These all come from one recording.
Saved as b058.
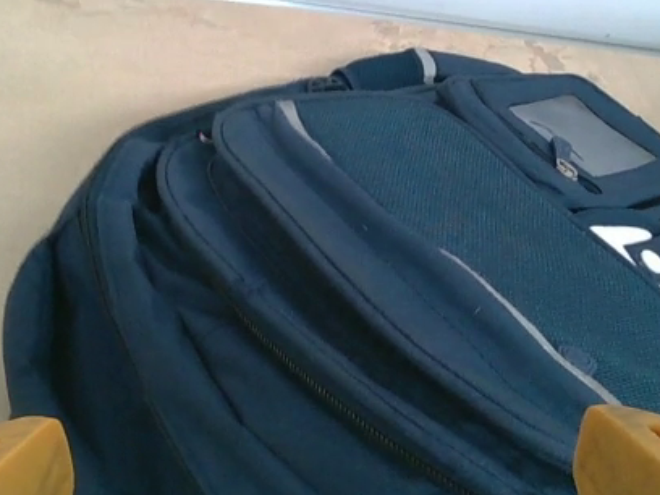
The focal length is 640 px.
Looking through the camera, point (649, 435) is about 0.081 m away.
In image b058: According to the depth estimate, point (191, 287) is 0.238 m from the camera.
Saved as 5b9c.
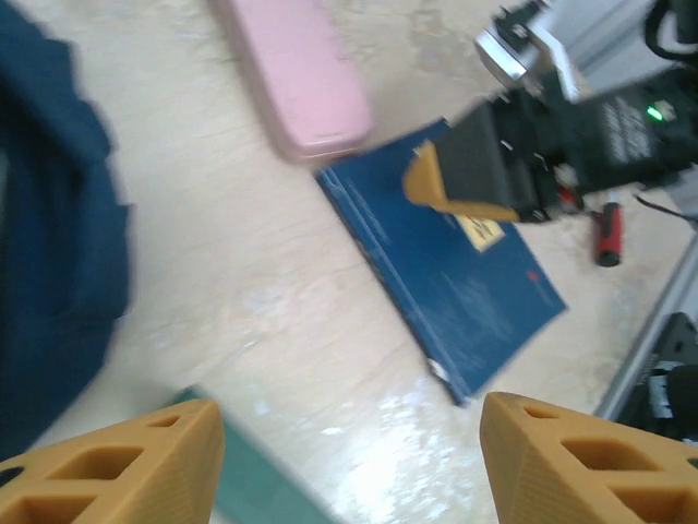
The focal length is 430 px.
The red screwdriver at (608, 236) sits 0.403 m from the camera.
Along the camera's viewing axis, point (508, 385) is 0.310 m out.
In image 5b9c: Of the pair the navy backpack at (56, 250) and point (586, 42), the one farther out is point (586, 42).
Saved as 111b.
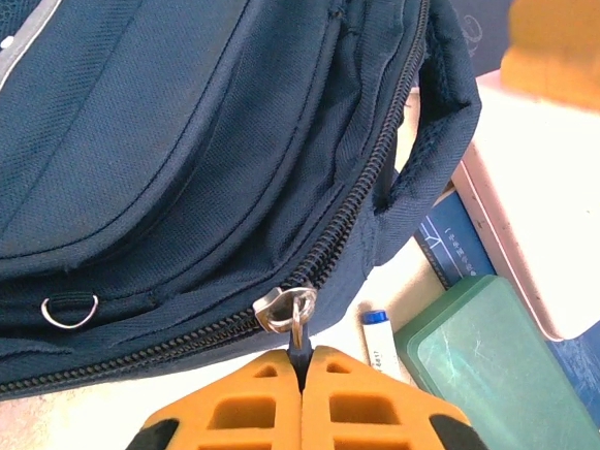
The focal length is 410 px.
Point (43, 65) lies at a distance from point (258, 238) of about 0.100 m.
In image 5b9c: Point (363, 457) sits 0.247 m from the camera.
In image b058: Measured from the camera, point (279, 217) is 0.241 m away.
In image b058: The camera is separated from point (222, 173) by 0.261 m.
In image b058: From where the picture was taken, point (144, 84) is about 0.403 m away.
